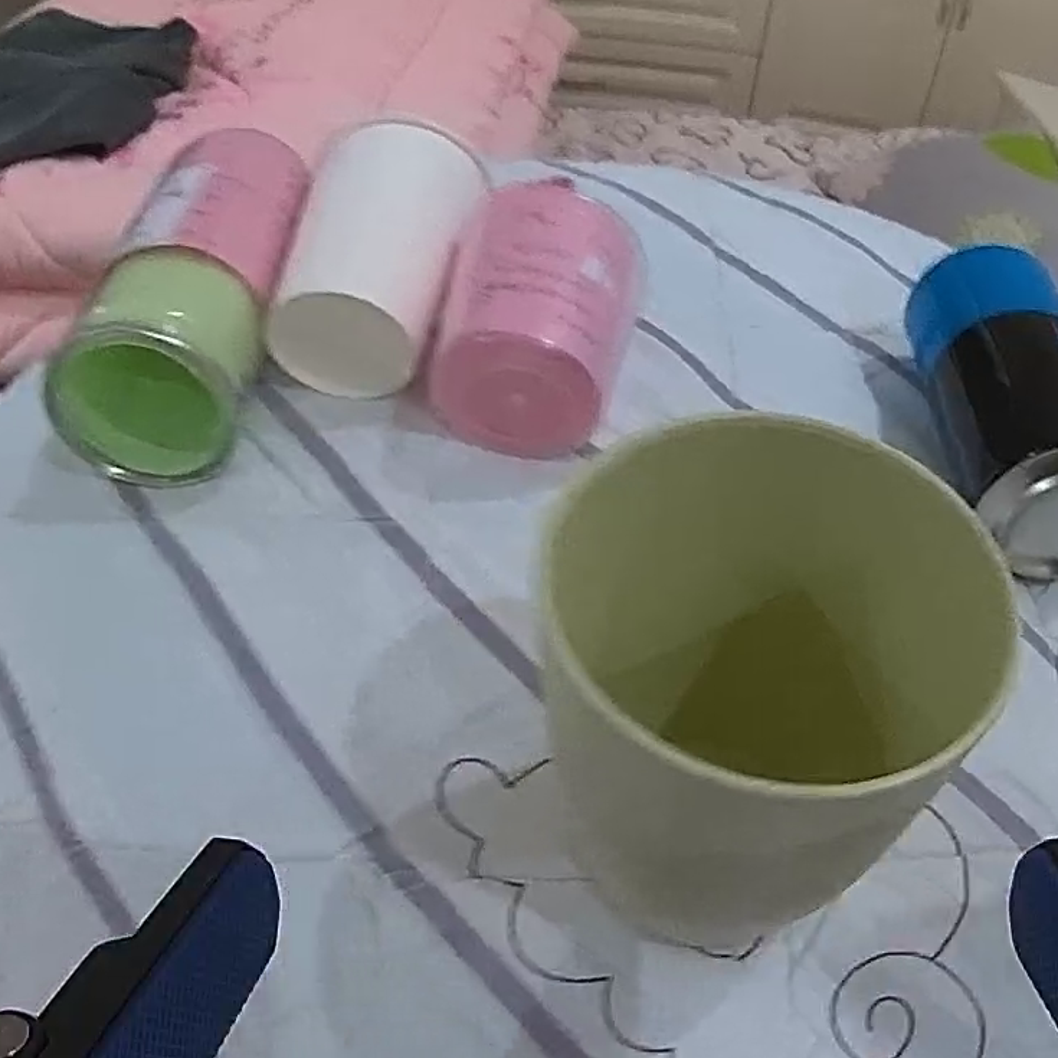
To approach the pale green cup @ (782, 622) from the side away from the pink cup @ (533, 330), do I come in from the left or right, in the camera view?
Right
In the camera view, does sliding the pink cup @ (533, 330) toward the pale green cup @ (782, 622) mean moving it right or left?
Right
